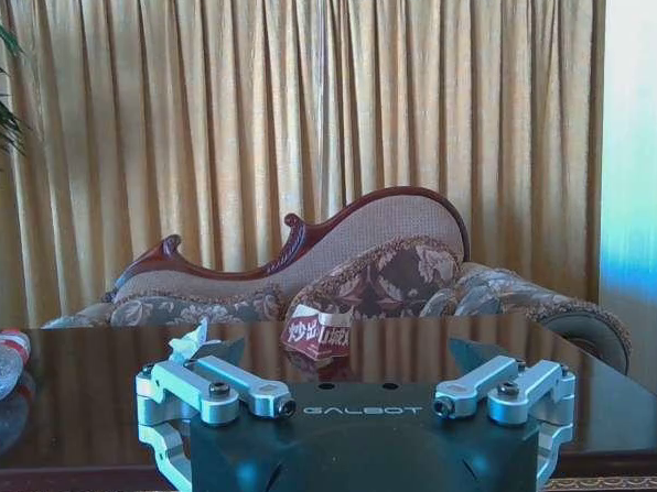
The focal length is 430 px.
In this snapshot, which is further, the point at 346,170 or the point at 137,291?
the point at 346,170

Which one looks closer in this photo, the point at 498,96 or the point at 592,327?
the point at 592,327

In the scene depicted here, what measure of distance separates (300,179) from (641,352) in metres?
1.851

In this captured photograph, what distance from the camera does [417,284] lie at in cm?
171.4

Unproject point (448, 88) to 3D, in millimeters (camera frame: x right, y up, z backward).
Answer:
(695, 917, -2499)

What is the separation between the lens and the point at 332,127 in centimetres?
247.5

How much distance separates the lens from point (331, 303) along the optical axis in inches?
67.87

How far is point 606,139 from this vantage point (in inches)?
82.52

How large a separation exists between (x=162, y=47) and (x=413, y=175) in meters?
1.611

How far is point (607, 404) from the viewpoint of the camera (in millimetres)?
475

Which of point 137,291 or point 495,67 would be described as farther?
point 495,67

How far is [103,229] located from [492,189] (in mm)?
2317

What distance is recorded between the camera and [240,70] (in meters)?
2.440

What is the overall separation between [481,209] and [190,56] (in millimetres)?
1901

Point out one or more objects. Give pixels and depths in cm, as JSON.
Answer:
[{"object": "wrapper", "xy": [316, 339], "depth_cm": 62.6}]

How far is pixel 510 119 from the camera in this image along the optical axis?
2523mm

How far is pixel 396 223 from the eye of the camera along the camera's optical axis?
6.355ft

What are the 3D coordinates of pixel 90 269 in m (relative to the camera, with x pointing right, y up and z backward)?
(-1.422, -0.139, -2.563)
